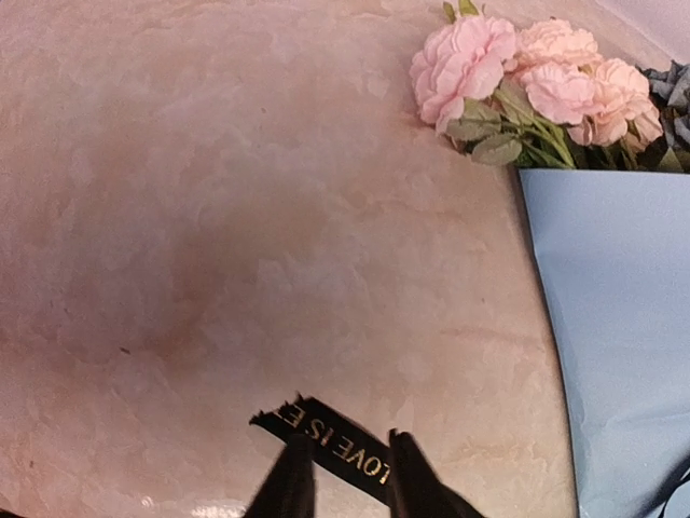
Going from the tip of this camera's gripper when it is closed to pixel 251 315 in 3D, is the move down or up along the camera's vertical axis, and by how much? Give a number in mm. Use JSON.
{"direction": "up", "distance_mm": 25}

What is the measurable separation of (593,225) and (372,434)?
15.9cm

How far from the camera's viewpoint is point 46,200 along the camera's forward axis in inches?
6.45

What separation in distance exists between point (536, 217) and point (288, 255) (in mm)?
138

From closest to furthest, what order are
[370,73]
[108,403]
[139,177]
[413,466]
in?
[413,466], [108,403], [139,177], [370,73]

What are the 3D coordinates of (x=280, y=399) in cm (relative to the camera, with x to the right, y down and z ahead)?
(-3.0, 6.5, 16.7)

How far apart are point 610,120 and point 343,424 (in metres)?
0.238

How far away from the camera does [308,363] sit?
0.569 feet

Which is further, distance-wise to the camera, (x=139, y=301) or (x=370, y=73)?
(x=370, y=73)

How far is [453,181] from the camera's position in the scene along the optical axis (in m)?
0.209

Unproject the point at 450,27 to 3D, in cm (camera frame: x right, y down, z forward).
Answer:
(5.4, -12.0, 16.7)

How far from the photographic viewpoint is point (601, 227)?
0.174 meters

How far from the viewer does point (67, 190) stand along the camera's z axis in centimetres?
16.7

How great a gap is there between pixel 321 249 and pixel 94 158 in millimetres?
138

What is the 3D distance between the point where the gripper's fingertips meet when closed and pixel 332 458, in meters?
0.083

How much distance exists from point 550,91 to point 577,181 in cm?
5.2

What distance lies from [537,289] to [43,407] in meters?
0.281

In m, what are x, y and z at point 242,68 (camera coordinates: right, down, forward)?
(-0.062, -0.114, 0.202)

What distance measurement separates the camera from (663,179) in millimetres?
155

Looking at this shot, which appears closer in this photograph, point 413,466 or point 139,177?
point 413,466

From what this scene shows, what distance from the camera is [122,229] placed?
0.170 metres

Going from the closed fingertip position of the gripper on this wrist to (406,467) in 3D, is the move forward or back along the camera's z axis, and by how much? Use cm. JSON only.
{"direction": "back", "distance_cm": 2.1}

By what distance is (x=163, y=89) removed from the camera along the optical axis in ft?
0.624

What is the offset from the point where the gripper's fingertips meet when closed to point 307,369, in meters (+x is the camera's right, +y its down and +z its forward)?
(-0.019, 0.000, 0.078)

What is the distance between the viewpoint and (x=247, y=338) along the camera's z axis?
171mm

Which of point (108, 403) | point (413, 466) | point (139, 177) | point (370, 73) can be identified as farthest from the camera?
point (370, 73)

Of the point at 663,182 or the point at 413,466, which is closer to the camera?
the point at 413,466
